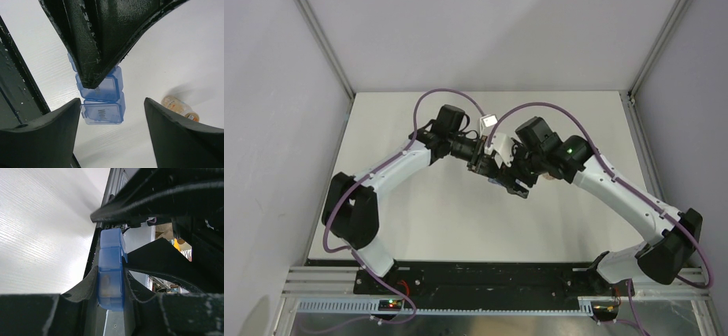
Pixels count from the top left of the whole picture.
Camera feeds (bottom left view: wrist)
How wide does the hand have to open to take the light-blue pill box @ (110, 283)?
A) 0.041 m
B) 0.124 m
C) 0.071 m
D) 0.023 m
D)

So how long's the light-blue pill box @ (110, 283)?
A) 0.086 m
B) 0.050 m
A)

